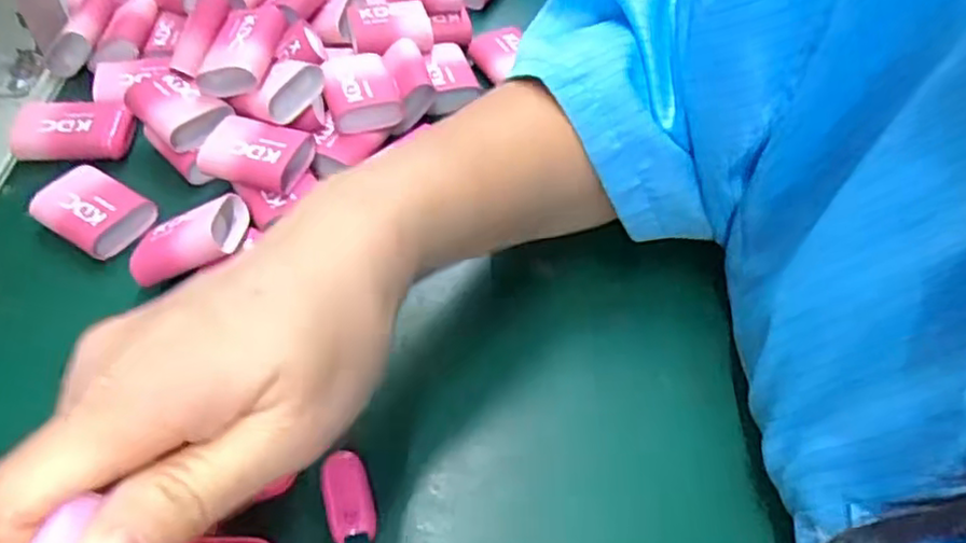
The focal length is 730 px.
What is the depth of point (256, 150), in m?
0.322
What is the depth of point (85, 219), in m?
0.317
